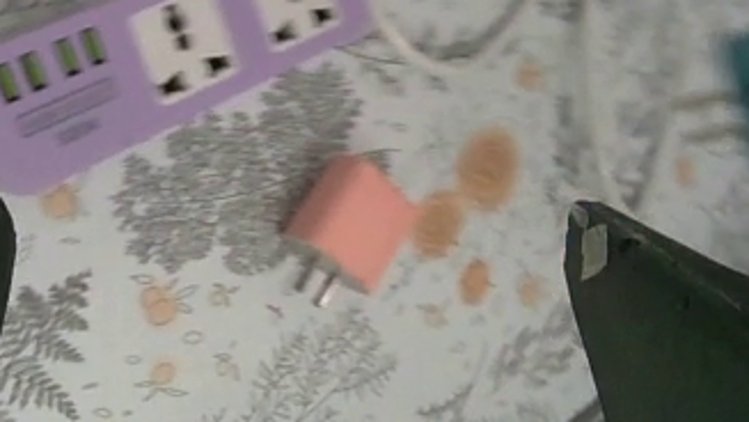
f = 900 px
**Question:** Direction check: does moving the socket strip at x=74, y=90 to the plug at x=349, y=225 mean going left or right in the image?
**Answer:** right

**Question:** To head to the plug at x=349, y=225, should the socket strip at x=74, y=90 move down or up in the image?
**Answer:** down

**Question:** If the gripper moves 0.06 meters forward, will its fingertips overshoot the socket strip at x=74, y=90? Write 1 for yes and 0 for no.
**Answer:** 0

